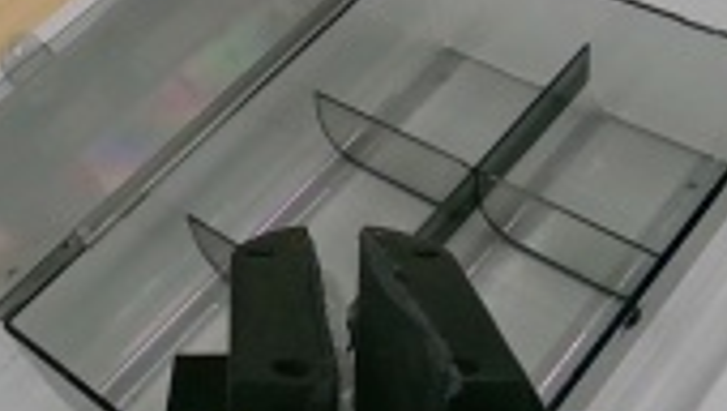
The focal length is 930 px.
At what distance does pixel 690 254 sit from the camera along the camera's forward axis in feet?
0.795

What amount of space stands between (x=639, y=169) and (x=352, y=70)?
0.095m

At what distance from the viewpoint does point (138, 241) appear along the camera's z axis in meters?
0.287

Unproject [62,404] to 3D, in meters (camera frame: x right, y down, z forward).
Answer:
(-0.088, 0.058, 0.259)

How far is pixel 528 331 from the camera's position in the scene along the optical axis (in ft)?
0.854

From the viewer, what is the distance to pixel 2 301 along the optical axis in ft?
0.762

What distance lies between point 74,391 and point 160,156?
7.3cm

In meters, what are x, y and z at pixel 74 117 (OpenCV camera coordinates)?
(-0.105, -0.032, 0.333)

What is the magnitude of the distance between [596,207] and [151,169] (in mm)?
131

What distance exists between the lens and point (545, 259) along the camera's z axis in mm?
274

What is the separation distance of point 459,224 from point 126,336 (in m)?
0.104

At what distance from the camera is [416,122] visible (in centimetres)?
31.6

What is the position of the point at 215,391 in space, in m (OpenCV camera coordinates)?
(-0.015, 0.019, 0.091)

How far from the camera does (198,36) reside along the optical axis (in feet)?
1.149

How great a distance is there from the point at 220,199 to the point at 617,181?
0.122 metres

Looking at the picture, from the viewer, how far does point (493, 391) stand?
0.266 ft

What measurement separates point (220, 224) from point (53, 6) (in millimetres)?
181

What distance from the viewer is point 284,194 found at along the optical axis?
0.298 meters
